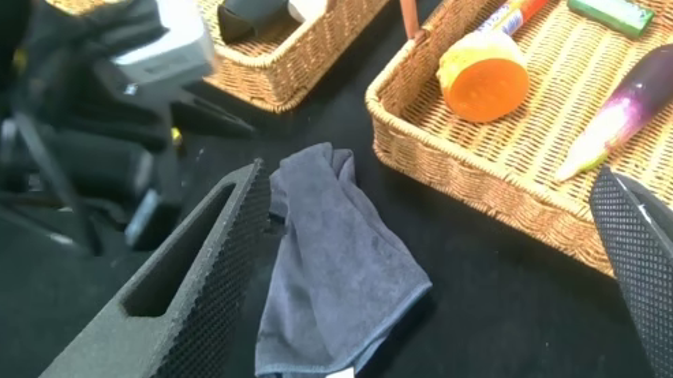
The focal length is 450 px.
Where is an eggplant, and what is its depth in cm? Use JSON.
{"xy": [655, 79], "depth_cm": 37.7}
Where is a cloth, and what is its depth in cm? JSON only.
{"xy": [350, 283], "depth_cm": 32.9}
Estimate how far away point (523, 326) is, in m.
0.330
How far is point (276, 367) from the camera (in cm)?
30.6
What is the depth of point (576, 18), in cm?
47.1
